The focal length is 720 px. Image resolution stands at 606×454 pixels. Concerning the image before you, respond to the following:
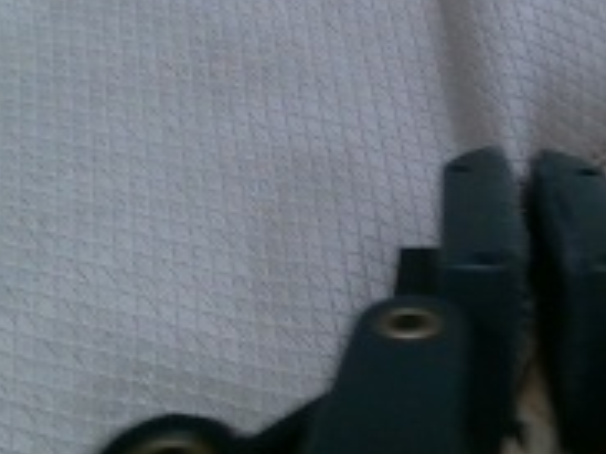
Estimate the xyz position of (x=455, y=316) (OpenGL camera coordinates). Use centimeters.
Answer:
(1.5, -0.9, -6.9)

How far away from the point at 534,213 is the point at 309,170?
33mm

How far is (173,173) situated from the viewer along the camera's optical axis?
0.110 metres

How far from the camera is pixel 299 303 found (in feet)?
0.321

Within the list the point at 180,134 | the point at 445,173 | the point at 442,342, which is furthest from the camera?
the point at 180,134

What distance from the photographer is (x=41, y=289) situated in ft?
0.350

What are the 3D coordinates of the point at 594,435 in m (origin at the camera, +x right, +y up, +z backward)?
(0.031, -0.022, -0.073)

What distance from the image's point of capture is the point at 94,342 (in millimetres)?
102

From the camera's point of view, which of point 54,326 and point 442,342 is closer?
point 442,342

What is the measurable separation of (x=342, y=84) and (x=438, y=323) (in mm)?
55

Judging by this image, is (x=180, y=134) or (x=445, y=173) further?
(x=180, y=134)

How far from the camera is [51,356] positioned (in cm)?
10.2

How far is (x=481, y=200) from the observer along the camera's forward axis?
8.5 cm

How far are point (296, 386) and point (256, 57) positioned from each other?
5.4 cm

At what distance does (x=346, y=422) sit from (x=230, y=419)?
3.9 centimetres

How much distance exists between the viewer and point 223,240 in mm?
104

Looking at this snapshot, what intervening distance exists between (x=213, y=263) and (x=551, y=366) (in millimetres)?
48

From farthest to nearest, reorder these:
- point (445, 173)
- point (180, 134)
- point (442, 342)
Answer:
point (180, 134) → point (445, 173) → point (442, 342)

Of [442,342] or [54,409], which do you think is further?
[54,409]

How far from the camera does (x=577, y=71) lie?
0.103m

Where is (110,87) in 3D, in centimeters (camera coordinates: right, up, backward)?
(-3.0, 2.2, -12.3)

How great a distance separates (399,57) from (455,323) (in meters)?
0.058

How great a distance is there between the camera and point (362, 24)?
11.9cm
